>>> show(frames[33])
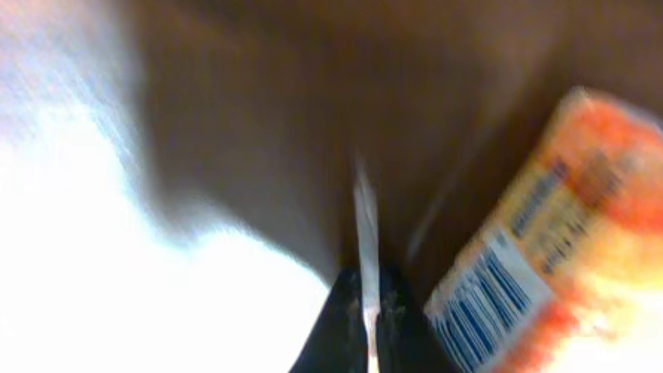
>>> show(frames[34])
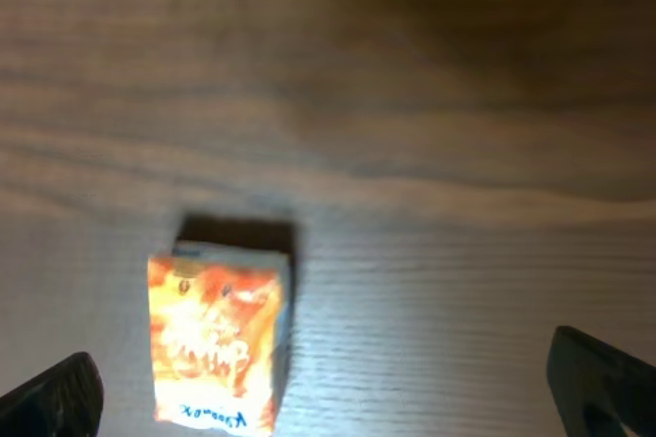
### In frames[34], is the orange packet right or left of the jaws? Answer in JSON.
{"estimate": "left"}

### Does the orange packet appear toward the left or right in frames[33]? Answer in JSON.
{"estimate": "right"}

